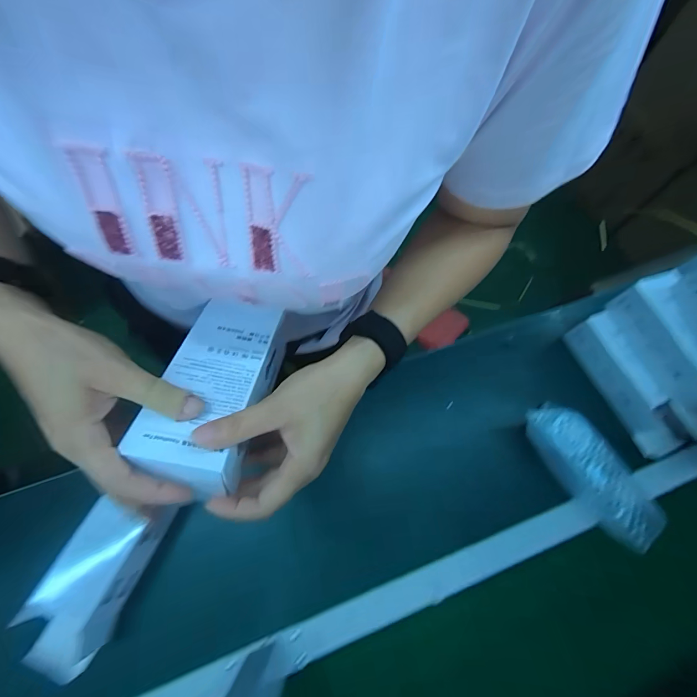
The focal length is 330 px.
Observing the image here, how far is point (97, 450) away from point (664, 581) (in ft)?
3.050

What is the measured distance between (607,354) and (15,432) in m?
2.004

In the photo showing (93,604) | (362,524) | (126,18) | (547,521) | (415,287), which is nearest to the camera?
(126,18)

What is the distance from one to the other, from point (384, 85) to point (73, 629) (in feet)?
1.942

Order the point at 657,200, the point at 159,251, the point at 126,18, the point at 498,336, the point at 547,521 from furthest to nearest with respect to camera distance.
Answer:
the point at 657,200 → the point at 498,336 → the point at 547,521 → the point at 159,251 → the point at 126,18

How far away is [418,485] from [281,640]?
28.3cm

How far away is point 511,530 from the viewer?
50.9cm

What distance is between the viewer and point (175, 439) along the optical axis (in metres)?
0.228

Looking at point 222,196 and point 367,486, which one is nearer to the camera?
point 222,196

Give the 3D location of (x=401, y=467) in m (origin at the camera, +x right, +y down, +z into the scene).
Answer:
(0.092, 0.207, 0.579)

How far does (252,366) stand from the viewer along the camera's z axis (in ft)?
0.905

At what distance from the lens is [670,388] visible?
505 mm

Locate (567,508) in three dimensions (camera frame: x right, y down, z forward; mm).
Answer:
(318, 232, 486)

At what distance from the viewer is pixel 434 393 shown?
62.4 cm

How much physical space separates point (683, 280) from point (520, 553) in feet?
1.515

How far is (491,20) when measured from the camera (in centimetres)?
13.0

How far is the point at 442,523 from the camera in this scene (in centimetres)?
53.7

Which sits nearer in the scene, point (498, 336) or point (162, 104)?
point (162, 104)

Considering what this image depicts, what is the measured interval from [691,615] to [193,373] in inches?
36.15

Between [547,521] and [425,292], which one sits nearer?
[425,292]

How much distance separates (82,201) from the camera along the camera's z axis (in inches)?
6.33

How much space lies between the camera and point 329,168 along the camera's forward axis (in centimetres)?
15.2

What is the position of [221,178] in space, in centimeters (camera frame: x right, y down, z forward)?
(-6.2, -8.3, 16.3)
